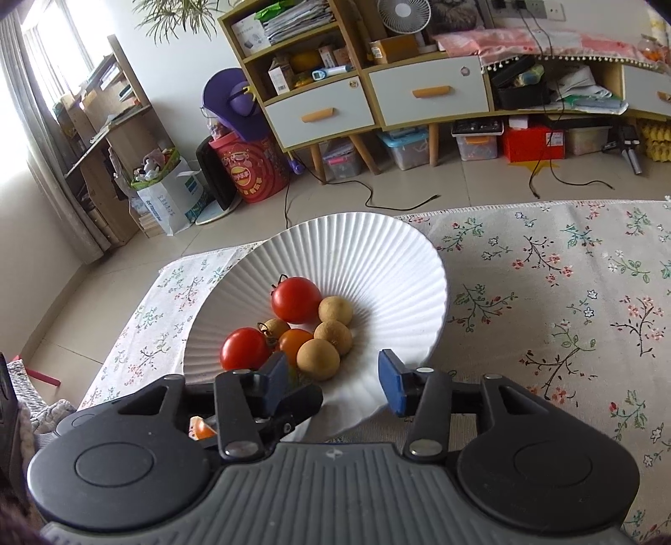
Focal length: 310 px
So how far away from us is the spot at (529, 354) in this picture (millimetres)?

approx. 176 millimetres

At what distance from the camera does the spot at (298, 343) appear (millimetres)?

approx. 212 millimetres

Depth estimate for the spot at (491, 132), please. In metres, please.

approx. 0.860 metres

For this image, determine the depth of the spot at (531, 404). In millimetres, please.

approx. 67 millimetres

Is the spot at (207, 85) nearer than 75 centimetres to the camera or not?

no

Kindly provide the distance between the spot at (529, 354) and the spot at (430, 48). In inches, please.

approx. 41.7 inches

